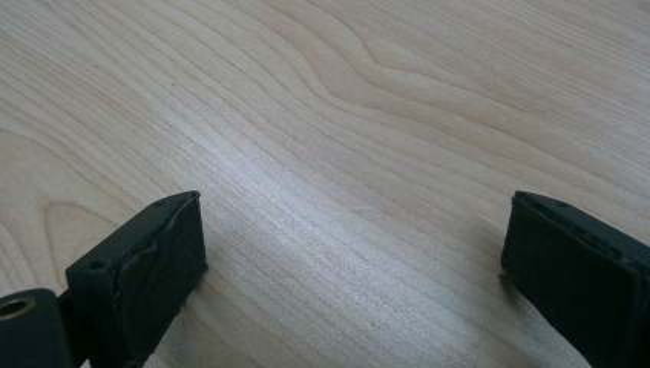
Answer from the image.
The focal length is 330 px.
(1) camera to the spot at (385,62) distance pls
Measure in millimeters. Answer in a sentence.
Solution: That's 140 mm.
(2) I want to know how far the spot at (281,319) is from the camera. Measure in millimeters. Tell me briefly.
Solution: About 96 mm.
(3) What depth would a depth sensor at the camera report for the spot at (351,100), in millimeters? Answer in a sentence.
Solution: I'd estimate 131 mm.
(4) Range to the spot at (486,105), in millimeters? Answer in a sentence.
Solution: The camera is 129 mm from the spot at (486,105).
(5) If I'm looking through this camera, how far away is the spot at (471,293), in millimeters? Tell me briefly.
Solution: 99 mm.
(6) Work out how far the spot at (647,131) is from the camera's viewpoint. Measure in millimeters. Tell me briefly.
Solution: 123 mm, roughly.
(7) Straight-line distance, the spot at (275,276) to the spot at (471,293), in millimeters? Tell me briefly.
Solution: Roughly 59 mm in a straight line.
